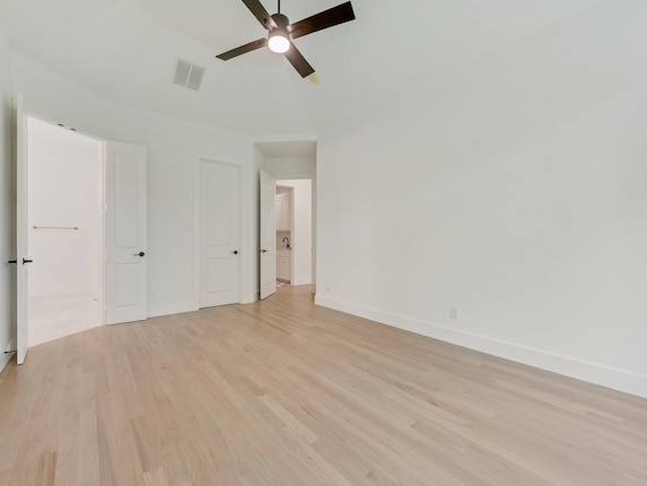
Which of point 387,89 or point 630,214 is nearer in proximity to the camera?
point 630,214

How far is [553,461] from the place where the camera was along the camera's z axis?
5.31 feet

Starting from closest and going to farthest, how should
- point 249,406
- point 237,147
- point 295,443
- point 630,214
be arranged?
point 295,443 → point 249,406 → point 630,214 → point 237,147

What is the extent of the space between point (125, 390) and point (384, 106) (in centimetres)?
429

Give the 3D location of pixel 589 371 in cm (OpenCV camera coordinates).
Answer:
(222, 108, 256)

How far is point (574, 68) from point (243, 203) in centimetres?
438

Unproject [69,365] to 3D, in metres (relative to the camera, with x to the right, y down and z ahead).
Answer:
(-2.33, 1.13, 2.50)

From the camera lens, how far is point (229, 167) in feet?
16.2

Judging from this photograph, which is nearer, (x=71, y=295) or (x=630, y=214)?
(x=630, y=214)

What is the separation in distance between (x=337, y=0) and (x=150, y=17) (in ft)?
6.73

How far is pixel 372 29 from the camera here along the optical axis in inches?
126

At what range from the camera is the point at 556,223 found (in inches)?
107

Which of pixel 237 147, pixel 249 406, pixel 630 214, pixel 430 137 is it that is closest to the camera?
pixel 249 406

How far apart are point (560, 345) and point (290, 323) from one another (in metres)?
2.86

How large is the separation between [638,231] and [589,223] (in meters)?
0.28

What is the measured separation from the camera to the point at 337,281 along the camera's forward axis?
4.81 meters

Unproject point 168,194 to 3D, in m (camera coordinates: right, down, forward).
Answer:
(-2.35, -0.74, 4.20)

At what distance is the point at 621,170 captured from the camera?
95.9 inches

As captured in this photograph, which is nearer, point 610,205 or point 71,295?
point 610,205

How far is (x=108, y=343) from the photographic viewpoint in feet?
10.0

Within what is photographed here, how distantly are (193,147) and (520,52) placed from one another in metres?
4.24

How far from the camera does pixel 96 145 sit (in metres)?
4.95

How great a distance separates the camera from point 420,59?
3.29 metres
